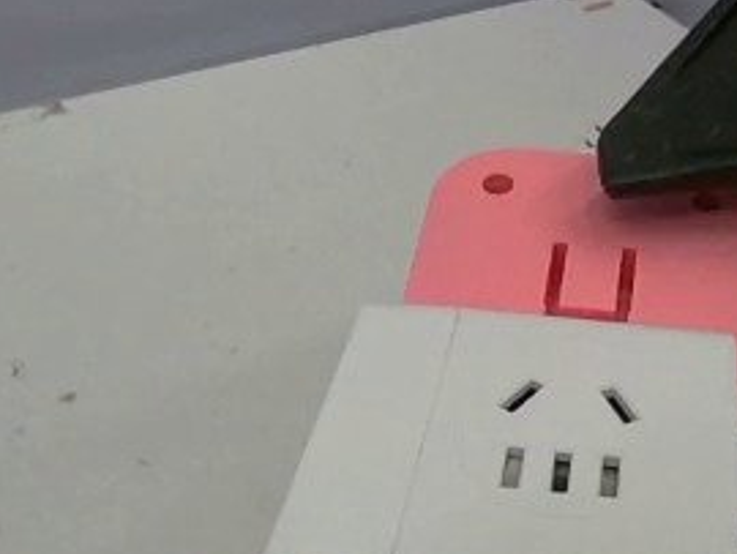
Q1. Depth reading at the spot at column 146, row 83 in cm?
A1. The depth of the spot at column 146, row 83 is 71.4 centimeters.

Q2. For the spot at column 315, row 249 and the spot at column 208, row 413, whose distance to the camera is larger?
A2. When the spot at column 315, row 249 and the spot at column 208, row 413 are compared by camera distance, the farther is the spot at column 315, row 249.

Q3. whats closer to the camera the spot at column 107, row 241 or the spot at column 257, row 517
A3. Of the two, the spot at column 107, row 241 and the spot at column 257, row 517, the one nearest the camera is the spot at column 257, row 517.

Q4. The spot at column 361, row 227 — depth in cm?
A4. Along the camera's viewing axis, the spot at column 361, row 227 is 57.2 centimeters out.

